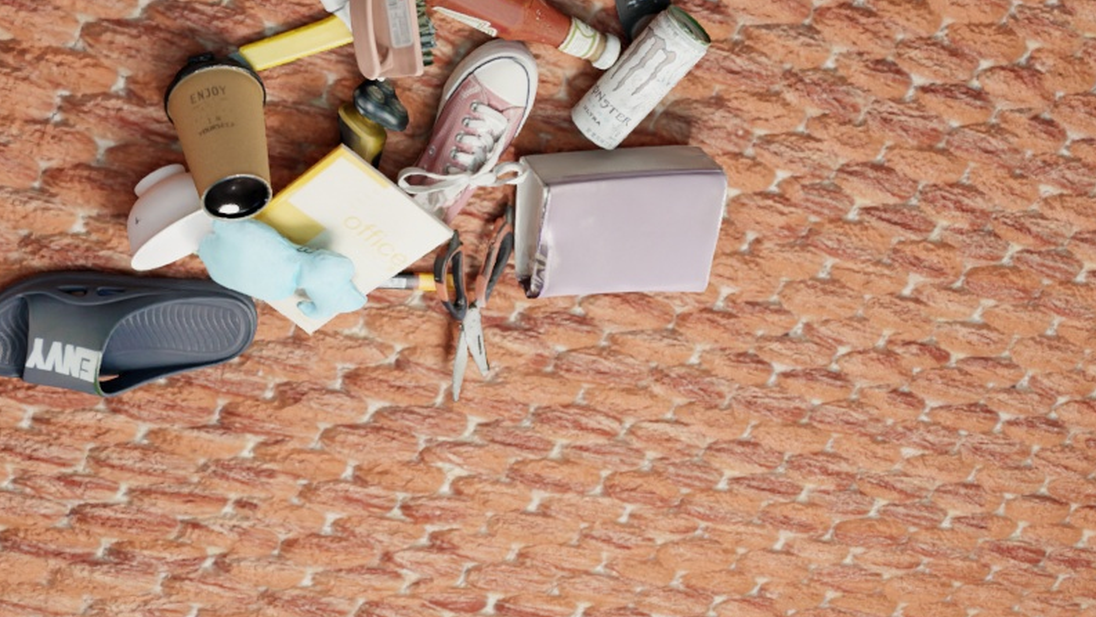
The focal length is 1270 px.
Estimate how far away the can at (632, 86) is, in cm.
122.8
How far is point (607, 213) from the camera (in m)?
1.23
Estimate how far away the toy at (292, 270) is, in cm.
119.5
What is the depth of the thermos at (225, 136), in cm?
112.4
